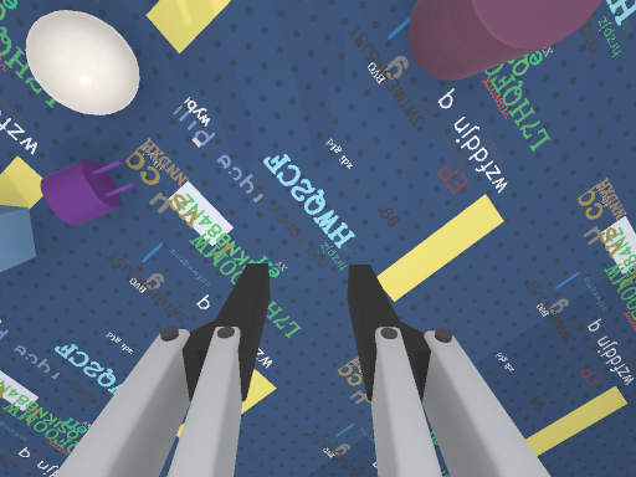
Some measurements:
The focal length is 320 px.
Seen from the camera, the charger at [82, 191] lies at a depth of 16.6 cm.
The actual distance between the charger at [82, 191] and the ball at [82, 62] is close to 6.4 cm.
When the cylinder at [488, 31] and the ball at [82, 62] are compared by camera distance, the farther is the ball.
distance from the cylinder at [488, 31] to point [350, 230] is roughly 11.8 cm
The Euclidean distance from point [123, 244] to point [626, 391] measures 38.0 cm.
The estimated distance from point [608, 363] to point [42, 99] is 40.7 cm.
